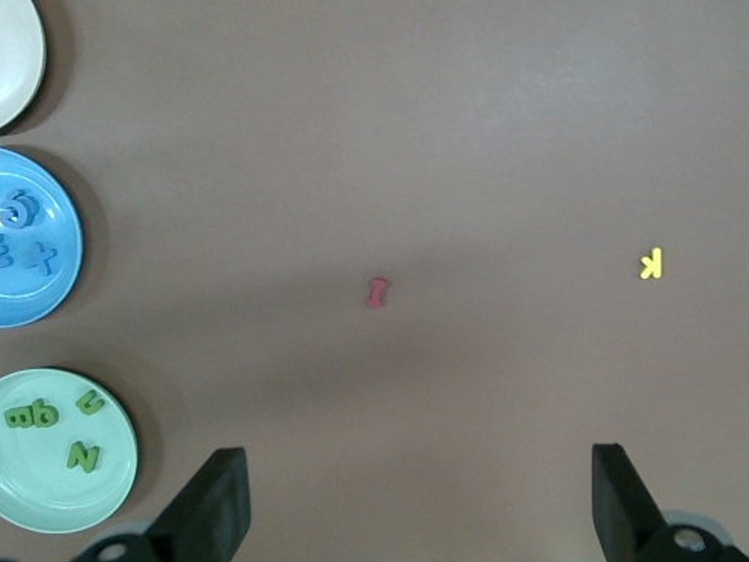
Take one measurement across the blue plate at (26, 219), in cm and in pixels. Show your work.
True span ≈ 18.0 cm
Opposite edges: (28, 160), (28, 321)
Apparent span = 321 - 160 = 161 px
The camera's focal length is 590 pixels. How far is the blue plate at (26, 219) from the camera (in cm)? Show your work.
Distance = focal length × true span / apparent span = 590 × 18.0 / 161 = 66.0 cm
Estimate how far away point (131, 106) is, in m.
0.63
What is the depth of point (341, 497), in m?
0.69
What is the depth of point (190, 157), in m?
0.64
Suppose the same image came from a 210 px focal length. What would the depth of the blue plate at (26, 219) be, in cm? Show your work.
Distance = focal length × true span / apparent span = 210 × 18.0 / 161 = 23.5 cm
